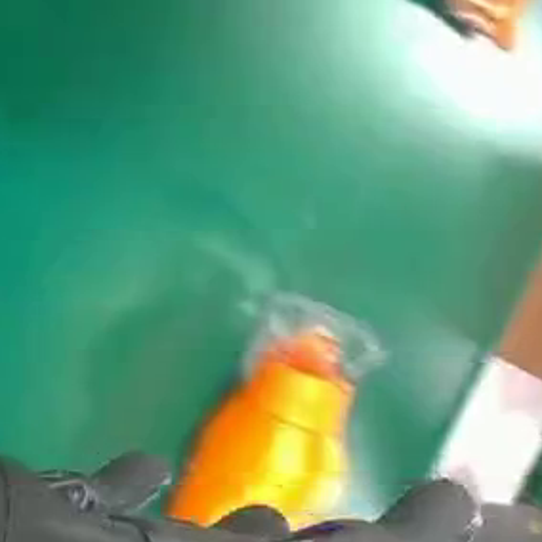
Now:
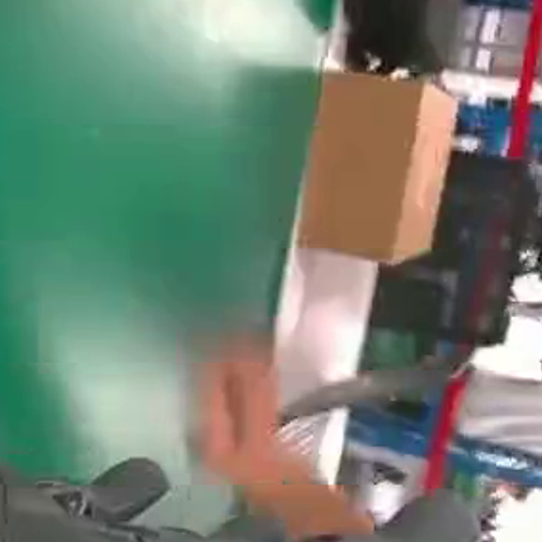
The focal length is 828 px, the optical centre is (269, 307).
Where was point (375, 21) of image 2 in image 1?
out of view
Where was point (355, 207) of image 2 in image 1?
out of view
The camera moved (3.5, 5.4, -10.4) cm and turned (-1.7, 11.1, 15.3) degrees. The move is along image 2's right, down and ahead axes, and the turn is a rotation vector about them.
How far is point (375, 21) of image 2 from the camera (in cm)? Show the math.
Same point in image 1: out of view, so can't triangulate
Depth ~ 94.5 cm
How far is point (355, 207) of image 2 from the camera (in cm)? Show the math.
Same point in image 1: out of view, so can't triangulate
Depth ~ 91.2 cm
